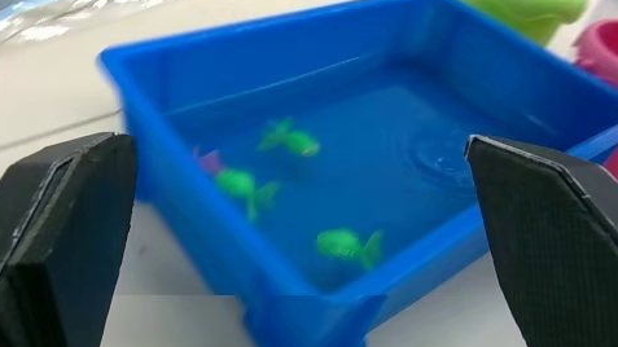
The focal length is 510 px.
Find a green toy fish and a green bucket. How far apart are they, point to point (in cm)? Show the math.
Green toy fish: at (237, 183), depth ≈ 29.3 cm
Green bucket: at (533, 5), depth ≈ 40.2 cm
Offset across the image ≈ 26.8 cm
Depth offset = 40.2 - 29.3 = 10.9 cm
Total distance = √(offset across the image² + depth offset²) = √(26.8² + 10.9²) = 28.9 cm
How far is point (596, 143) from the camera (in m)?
0.289
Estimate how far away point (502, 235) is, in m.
0.085
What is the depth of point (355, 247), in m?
0.281
